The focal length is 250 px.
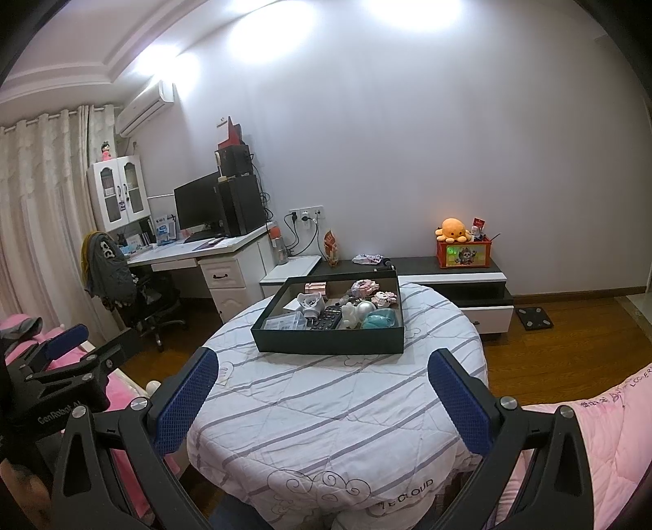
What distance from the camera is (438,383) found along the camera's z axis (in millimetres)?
100

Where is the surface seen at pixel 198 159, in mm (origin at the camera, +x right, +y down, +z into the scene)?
(-1022, -997, 1735)

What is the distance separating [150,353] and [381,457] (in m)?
2.146

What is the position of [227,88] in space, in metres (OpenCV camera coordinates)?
(-0.725, -1.470, 1.418)

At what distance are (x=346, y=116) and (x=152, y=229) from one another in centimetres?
217.7

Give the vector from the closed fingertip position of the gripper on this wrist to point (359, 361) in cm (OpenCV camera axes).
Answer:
(6.3, 10.3, 28.1)

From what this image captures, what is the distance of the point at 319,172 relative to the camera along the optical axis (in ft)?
5.071

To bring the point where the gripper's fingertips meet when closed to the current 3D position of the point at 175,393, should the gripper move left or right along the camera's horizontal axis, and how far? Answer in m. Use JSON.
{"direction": "left", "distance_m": 0.056}

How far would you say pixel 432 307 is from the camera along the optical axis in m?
0.505

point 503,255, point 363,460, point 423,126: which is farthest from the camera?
point 503,255

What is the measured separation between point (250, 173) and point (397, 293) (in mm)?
1401

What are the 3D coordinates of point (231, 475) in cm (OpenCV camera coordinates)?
(-12.8, 27.9, 26.0)

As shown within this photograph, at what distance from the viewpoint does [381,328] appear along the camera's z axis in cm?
39.5

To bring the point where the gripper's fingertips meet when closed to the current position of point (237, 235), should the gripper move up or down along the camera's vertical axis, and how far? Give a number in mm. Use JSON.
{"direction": "up", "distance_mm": 315}

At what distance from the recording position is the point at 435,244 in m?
1.526

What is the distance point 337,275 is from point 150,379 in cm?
165.7

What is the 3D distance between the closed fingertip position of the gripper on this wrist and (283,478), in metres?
0.235

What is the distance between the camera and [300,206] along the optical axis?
1.681 metres

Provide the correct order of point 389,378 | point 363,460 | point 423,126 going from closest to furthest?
point 363,460 → point 389,378 → point 423,126

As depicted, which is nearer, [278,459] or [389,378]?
[278,459]

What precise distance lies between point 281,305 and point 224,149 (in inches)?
49.68

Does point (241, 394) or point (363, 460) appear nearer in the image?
point (363, 460)

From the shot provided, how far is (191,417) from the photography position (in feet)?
0.270

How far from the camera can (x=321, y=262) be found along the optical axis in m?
1.759

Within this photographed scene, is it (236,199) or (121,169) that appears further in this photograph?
(121,169)

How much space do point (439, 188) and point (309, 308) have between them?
129.6 centimetres

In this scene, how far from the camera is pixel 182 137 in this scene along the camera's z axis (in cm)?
168.8
